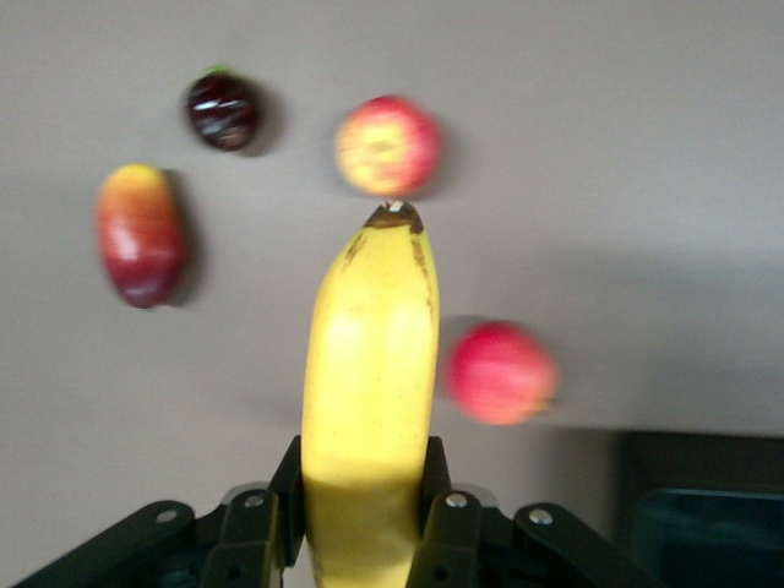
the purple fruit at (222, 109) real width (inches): 2.1
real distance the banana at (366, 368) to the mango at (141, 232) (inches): 13.2
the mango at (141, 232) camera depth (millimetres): 381
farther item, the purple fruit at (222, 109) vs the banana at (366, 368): purple fruit
